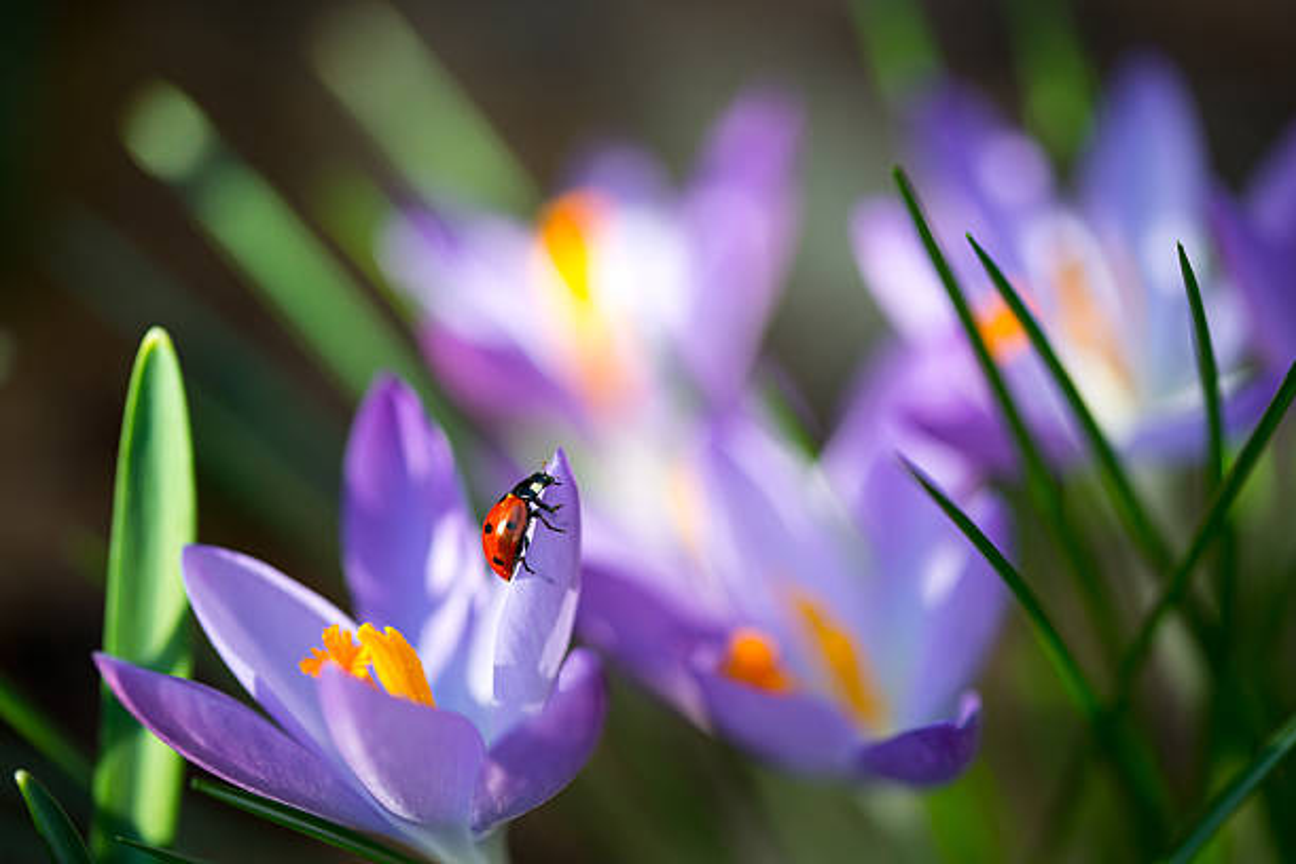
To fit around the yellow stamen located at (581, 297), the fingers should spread 5mm.
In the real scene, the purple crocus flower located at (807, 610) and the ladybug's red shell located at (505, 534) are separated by 34mm, point to point.
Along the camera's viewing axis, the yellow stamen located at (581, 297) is 216mm out.
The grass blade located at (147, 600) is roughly 5mm across.
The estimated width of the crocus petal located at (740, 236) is 10mm.
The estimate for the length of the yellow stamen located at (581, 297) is 21mm.
